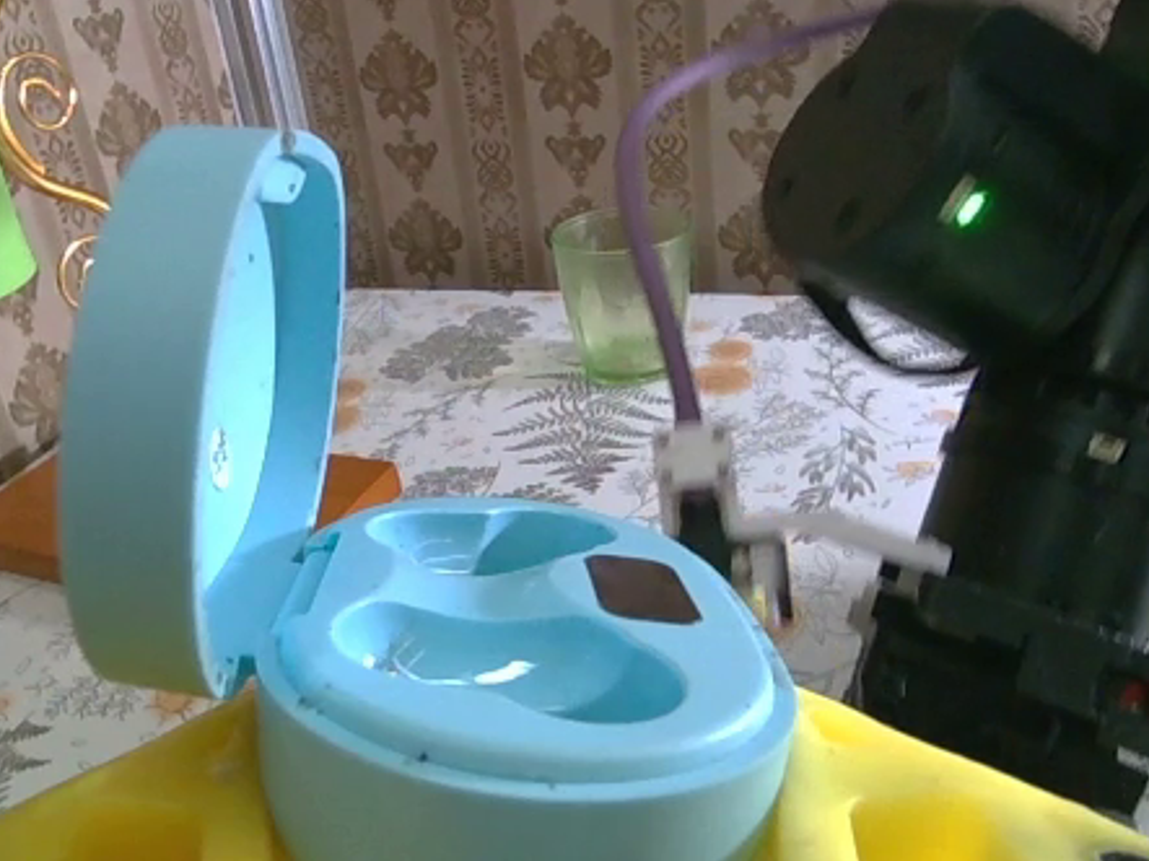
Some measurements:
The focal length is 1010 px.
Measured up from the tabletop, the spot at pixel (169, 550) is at 9.6 inches.
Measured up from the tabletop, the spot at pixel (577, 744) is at 9.2 inches.
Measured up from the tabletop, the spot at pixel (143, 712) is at 0.0 inches.
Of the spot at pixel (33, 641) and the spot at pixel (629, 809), the spot at pixel (629, 809) is higher.
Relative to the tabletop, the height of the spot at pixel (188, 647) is 9.3 inches.
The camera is 11.0 inches above the tabletop.
